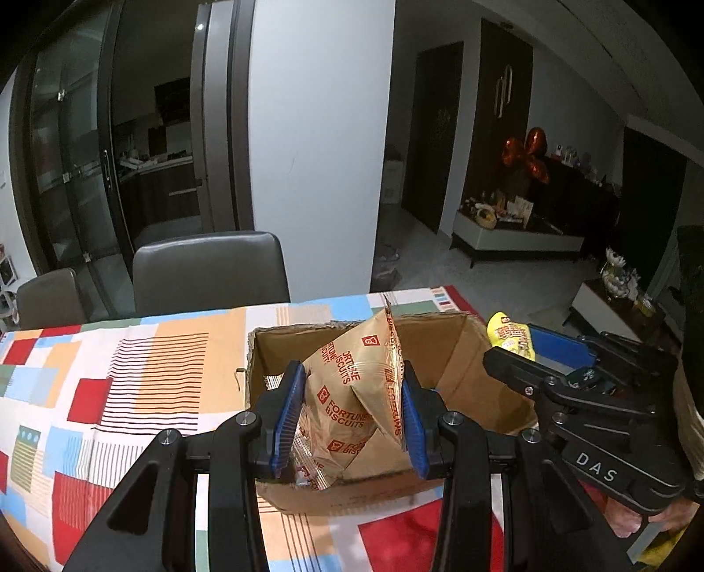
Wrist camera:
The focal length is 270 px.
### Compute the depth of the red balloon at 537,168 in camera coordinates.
The distance between the lens and the red balloon at 537,168 is 172.8 cm.

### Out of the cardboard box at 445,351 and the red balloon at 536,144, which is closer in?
Of the cardboard box at 445,351 and the red balloon at 536,144, nearest the camera position is the cardboard box.

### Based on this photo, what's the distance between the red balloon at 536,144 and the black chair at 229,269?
The distance separating the red balloon at 536,144 and the black chair at 229,269 is roughly 277.0 cm.

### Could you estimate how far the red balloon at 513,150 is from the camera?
In this image, the depth of the red balloon at 513,150 is roughly 179.2 cm.

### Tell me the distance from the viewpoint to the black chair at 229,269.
From the viewpoint of this photo, the black chair at 229,269 is 52.5 cm away.

